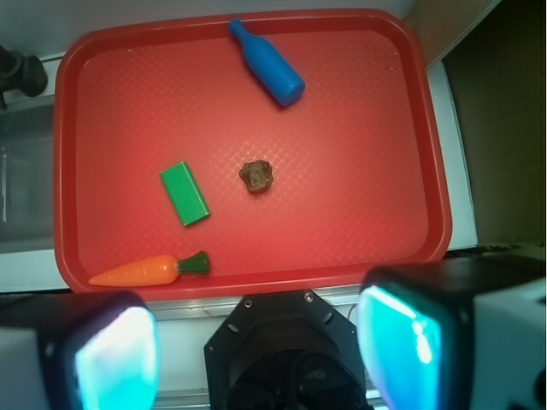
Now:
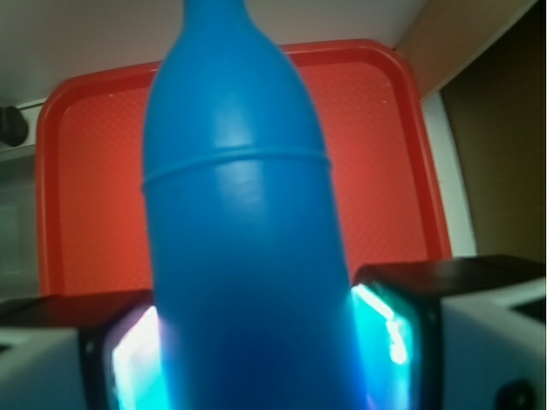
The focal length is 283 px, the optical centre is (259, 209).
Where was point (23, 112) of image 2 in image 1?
[44, 64]
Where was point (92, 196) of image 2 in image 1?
[107, 145]
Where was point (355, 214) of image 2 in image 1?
[360, 172]
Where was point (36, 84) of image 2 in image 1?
[58, 37]
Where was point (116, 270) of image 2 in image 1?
[128, 216]
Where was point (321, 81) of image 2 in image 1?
[332, 46]
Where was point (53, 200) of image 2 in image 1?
[69, 147]
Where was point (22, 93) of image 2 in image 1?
[44, 46]
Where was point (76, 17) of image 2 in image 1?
out of view
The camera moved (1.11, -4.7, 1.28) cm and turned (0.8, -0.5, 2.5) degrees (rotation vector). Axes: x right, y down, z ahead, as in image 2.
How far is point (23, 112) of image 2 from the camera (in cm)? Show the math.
Match in image 1: (44, 64)
Lens distortion: too large to triangulate
Estimated depth ≈ 32.4 cm
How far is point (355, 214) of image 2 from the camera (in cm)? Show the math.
Match in image 1: (360, 172)
Lens distortion: small
Without the rotation = (360, 172) rotated by (-0.8, 0.5, -2.5) degrees = (361, 171)
Parallax in y = 171 - 214 = -43 px
Pixels from centre = 171 - 209 = -38 px
Depth = (focal length * move down - pixels from centre * move ahead) / parallax = (283 * (-4.7) - (-38) * 1.28) / (-43) = (-1330.1 - (-48.64)) / (-43) = -1281.46 / (-43) = 29.8 cm
